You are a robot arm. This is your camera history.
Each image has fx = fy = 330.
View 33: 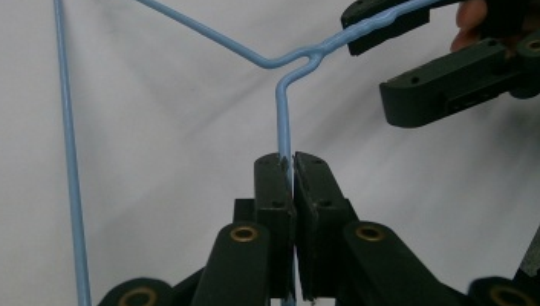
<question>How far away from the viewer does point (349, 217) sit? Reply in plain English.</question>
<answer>Roughly 7.5 centimetres from the viewpoint.</answer>
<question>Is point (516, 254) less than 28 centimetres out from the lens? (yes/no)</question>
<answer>Yes</answer>
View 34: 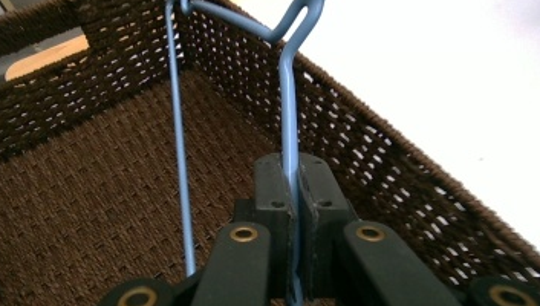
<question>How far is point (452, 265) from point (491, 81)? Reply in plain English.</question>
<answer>My estimate is 28.4 centimetres.</answer>
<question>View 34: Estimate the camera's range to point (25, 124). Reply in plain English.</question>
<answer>Estimated at 29.5 centimetres.</answer>
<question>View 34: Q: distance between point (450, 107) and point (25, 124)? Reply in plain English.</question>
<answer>Best guess: 42.9 centimetres.</answer>
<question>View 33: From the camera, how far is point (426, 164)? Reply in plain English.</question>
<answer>Roughly 19.8 centimetres.</answer>
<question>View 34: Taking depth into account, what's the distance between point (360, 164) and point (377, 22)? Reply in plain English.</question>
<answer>I'd say 29.5 centimetres.</answer>
